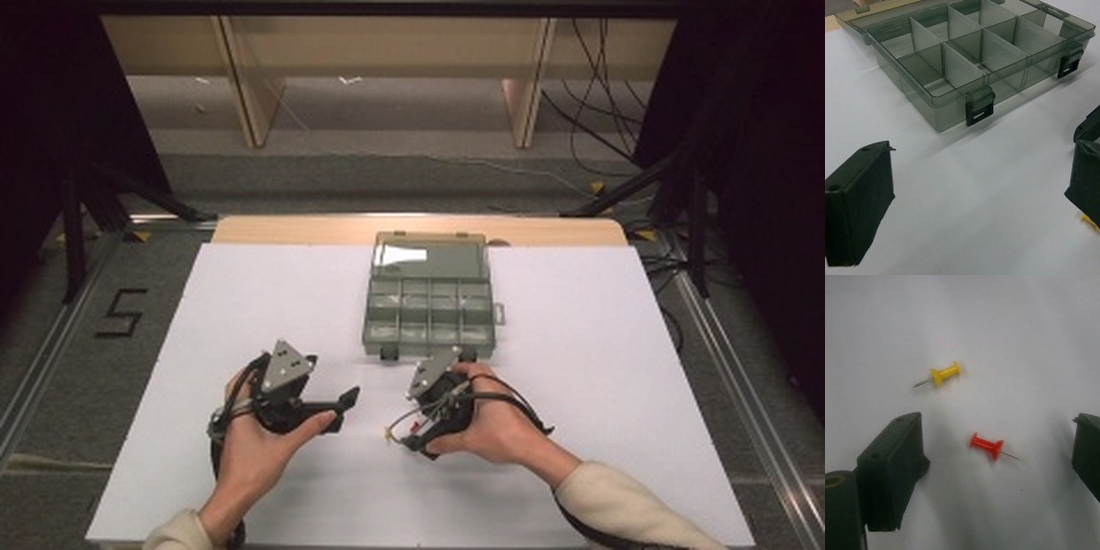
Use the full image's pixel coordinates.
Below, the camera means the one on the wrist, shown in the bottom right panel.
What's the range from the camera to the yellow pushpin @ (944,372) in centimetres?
11.4
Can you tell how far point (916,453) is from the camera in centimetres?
8.4
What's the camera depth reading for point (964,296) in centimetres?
13.1
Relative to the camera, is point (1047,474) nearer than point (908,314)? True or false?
True
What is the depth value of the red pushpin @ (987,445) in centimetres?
10.7
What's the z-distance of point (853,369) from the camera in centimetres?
12.2
